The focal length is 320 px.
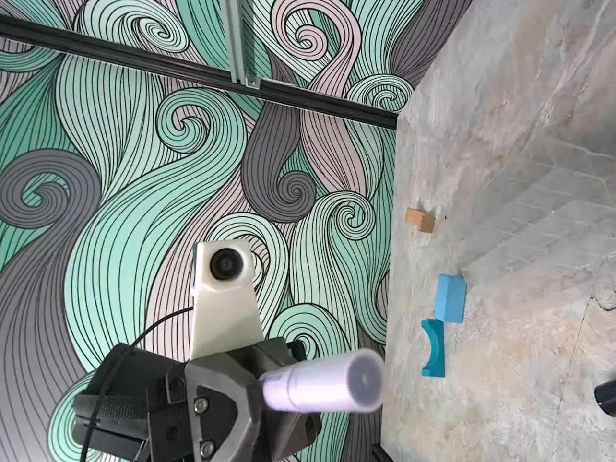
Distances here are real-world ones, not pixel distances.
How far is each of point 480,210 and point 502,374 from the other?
17.6cm

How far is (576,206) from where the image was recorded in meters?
0.239

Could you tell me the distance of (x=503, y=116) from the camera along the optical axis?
344 mm

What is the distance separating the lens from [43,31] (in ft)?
2.330

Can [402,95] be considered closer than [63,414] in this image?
No

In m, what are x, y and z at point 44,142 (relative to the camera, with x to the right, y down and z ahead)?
(-0.475, -0.149, 0.689)

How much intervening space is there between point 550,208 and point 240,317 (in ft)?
0.911

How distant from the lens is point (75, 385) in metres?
0.617

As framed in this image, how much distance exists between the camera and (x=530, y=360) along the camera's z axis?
26.9cm

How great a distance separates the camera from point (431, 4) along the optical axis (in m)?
0.540

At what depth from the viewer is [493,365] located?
31.8cm

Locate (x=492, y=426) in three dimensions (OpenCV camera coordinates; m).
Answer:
(0.198, 0.196, 0.311)

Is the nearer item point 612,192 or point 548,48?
point 612,192

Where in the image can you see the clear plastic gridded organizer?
[562,221]

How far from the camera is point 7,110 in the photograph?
69.3 centimetres

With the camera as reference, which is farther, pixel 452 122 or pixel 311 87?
pixel 311 87

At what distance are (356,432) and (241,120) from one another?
677 mm

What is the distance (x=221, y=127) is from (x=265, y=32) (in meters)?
0.199
